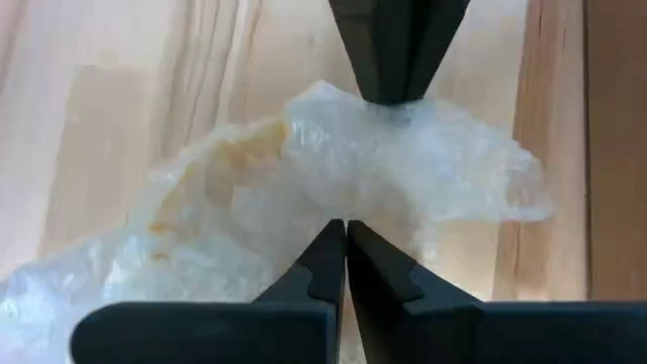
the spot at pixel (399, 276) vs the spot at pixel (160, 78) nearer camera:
spot at pixel (399, 276)
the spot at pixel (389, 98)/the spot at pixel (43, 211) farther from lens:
spot at pixel (43, 211)
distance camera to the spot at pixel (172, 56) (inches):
7.7
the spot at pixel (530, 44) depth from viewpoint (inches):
8.1
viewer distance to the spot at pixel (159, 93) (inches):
7.6
